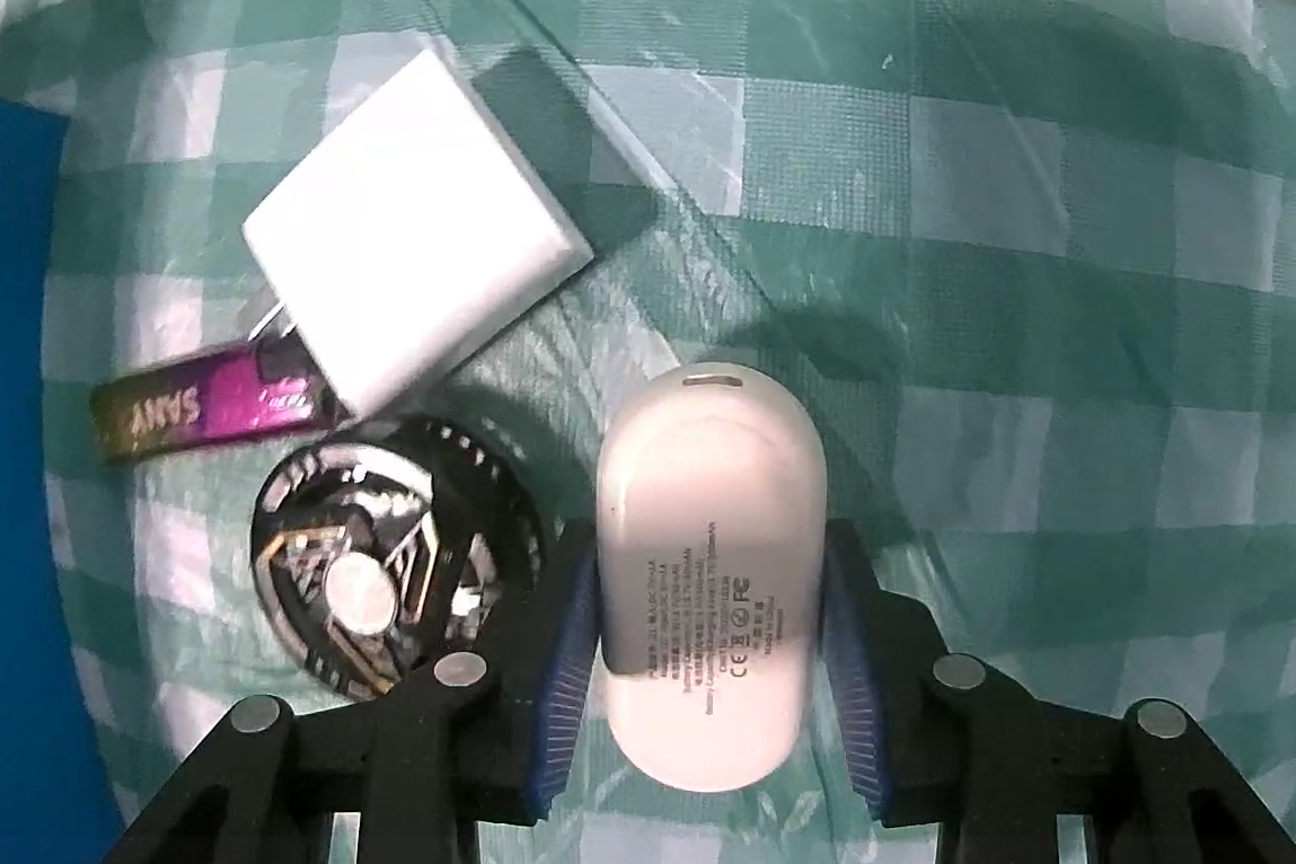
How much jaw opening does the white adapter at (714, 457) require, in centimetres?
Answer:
3.3 centimetres.
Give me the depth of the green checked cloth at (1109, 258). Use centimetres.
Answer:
13.1 centimetres.
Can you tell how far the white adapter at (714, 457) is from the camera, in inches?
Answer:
3.9 inches.
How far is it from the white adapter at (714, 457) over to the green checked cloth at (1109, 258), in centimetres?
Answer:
9.8 centimetres.
